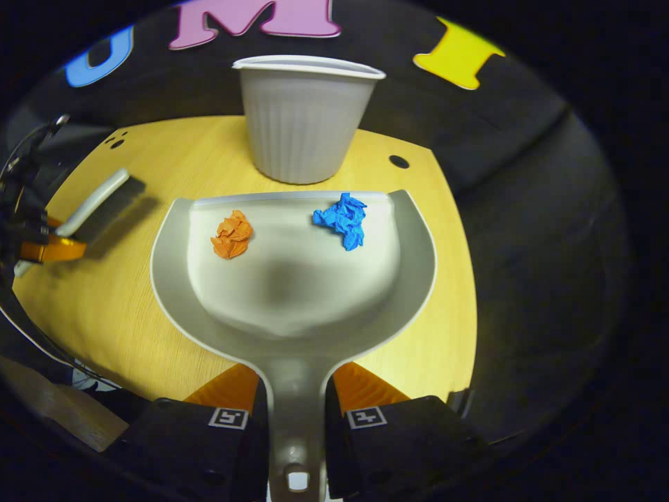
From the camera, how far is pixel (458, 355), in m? 0.275
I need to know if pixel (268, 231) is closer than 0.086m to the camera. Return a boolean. false
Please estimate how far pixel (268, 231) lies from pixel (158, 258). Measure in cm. 9.2
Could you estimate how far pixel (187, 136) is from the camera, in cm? 39.4
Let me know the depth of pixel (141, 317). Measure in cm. 21.2
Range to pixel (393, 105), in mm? 405
